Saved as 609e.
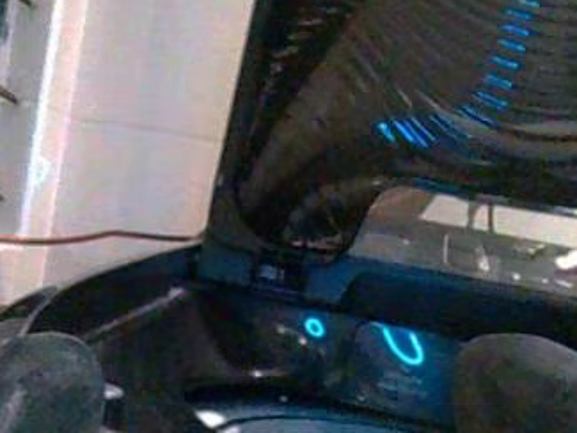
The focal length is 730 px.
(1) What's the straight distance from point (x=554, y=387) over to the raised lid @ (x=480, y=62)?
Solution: around 57.4 cm
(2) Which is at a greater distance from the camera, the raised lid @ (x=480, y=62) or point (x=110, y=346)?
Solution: the raised lid @ (x=480, y=62)
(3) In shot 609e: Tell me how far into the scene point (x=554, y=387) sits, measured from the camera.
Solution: around 8.0 cm
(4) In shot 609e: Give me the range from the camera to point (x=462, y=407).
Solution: around 10.3 cm
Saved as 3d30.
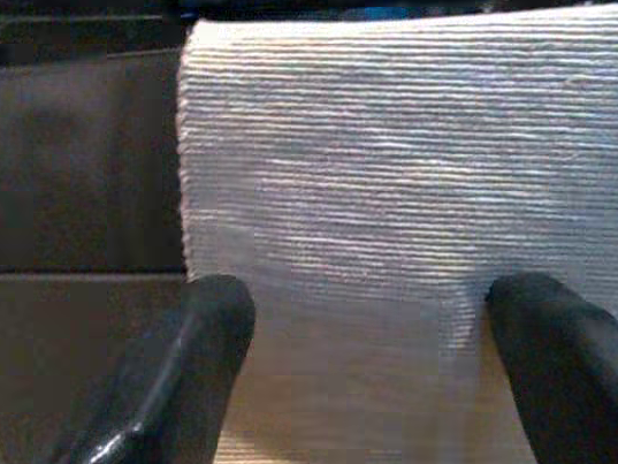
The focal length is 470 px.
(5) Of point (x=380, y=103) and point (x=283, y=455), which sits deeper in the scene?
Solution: point (x=283, y=455)
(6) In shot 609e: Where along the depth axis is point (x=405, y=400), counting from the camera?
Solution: around 70.3 cm
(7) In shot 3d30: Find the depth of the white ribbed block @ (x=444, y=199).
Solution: around 9.3 cm
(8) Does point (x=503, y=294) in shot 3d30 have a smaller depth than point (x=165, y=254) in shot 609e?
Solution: yes
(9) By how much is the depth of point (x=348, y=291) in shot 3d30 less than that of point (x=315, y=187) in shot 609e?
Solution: 54.3 cm
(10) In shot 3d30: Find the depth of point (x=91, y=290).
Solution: around 13.0 cm
